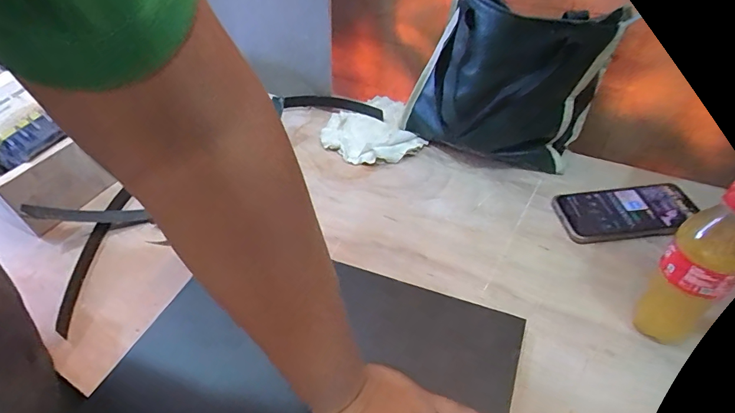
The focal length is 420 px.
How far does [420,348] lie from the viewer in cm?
41.8

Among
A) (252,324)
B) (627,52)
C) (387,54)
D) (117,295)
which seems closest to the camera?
(252,324)

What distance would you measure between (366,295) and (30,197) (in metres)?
0.476

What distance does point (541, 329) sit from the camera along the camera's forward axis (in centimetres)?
44.0

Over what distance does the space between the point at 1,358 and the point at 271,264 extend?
0.343 meters

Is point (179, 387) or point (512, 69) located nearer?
point (179, 387)

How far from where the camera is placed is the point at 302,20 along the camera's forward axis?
752 mm

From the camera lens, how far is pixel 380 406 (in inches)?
13.52

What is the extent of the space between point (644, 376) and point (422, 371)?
209 millimetres

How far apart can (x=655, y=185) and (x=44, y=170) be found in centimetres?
82.9

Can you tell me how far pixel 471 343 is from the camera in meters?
0.419

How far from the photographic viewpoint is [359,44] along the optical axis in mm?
865

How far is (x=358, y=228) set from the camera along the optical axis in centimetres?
57.0

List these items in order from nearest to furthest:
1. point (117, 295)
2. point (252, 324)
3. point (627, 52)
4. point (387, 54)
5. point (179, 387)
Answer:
point (252, 324), point (179, 387), point (117, 295), point (627, 52), point (387, 54)

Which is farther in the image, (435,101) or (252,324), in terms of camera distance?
(435,101)

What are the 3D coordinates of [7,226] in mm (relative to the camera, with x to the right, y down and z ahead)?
(-509, 28, 594)

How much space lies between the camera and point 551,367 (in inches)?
16.15

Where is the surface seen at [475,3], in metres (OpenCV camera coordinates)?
(0.136, -0.254, 0.528)

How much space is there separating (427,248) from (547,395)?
0.208 meters

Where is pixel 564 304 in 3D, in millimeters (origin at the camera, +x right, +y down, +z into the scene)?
(216, 107, 462)

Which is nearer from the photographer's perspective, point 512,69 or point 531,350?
point 531,350

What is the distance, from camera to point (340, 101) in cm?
75.7

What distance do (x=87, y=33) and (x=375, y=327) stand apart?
354mm
